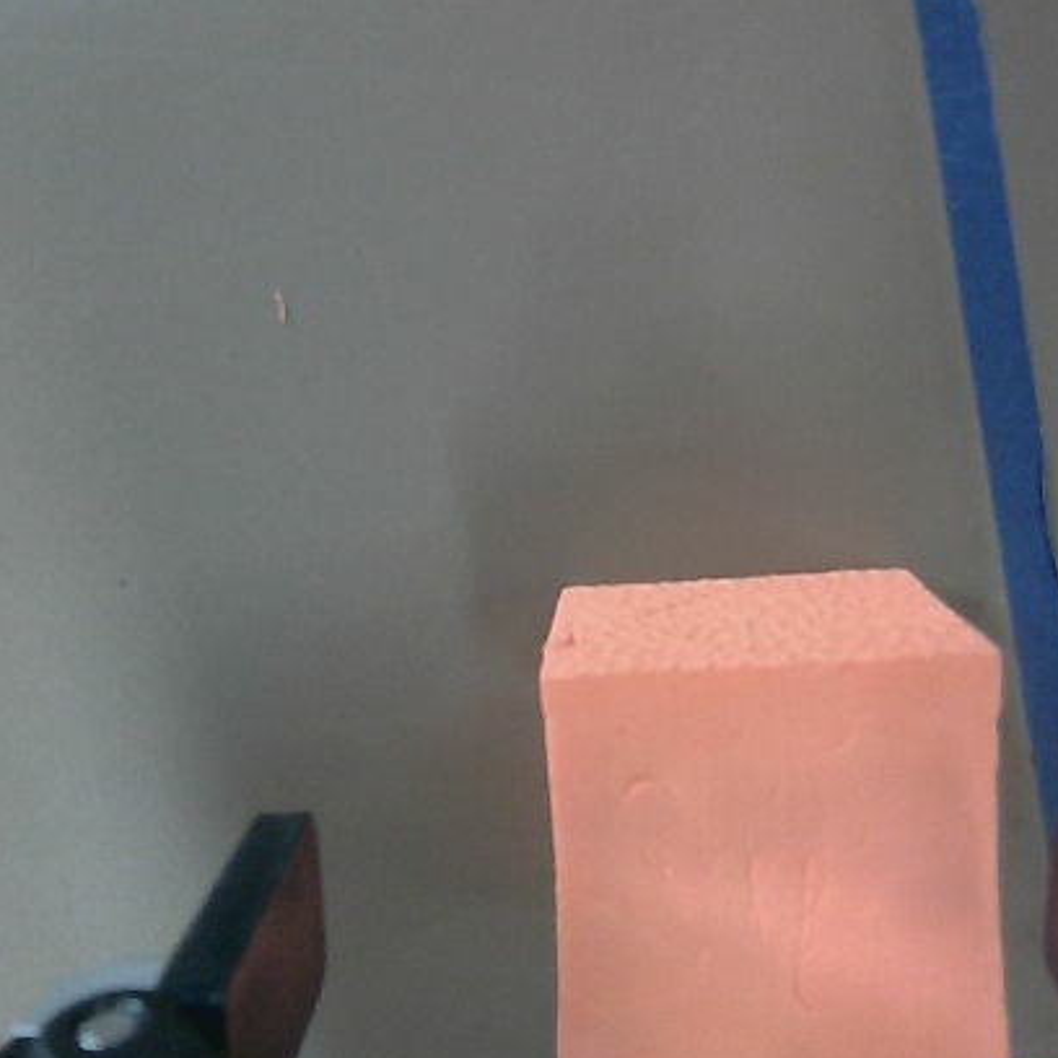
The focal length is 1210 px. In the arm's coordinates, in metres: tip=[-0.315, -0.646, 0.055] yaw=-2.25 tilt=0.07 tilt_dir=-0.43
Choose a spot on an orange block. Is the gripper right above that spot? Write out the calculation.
Orange block: pixel (774, 851)
Spot straight below the gripper: (681, 843)
Error right in the image: about 0.011 m
Error up in the image: about 0.000 m
Image right, in the arm's axes = (cos(yaw), sin(yaw)) = (cos(-2.25), sin(-2.25)) = (-0.628, -0.778)
Image up, in the arm's axes = (-sin(yaw), cos(yaw)) = (0.778, -0.628)
Move = error right * image right + error up * image up = 0.011 * (-0.628, -0.778) + 0.000 * (0.778, -0.628) = (-0.007, -0.009) m
New position = tip + move = (-0.315, -0.646) + (-0.007, -0.009) = (-0.322, -0.655) m
Length of the move = sqrt((-0.007)^2 + (-0.009)^2) = 0.011 m
Lined up (within 0.02 m)? 0.011 < 0.02, so yes
